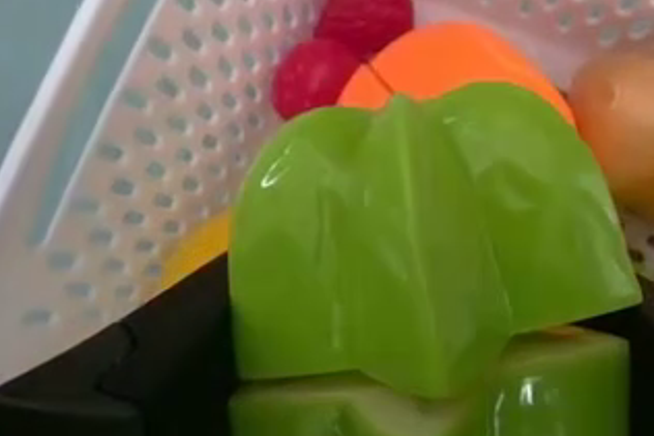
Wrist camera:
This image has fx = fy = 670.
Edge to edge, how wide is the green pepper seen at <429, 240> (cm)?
Approx. 4.6 centimetres.
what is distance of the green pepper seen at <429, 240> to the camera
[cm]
Approx. 7.3 centimetres.
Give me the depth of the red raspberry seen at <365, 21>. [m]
Approx. 0.175 metres.
